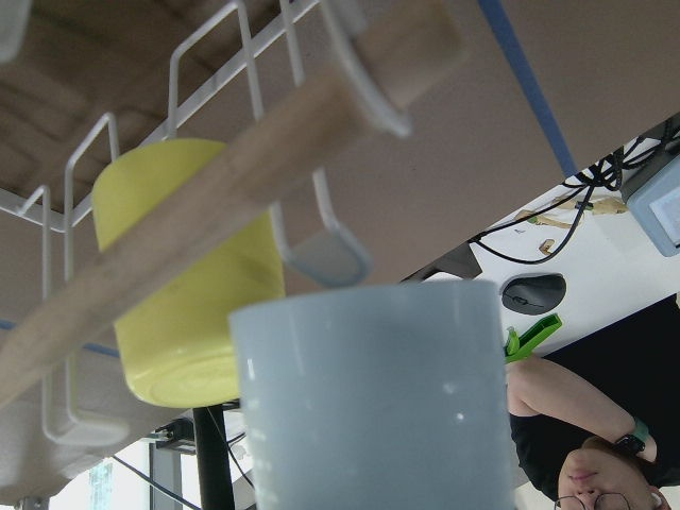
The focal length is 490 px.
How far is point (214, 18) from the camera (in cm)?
22.8
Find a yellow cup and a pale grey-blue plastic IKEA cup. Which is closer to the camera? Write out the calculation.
Yellow cup: at (177, 356), depth: about 15.4 cm
Pale grey-blue plastic IKEA cup: at (372, 385), depth: about 9.4 cm
Comparison: 9.4 < 15.4
Closer to the camera: pale grey-blue plastic IKEA cup
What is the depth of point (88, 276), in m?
0.100
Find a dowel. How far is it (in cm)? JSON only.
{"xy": [407, 50], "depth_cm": 7.3}
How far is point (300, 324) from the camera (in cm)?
9.7
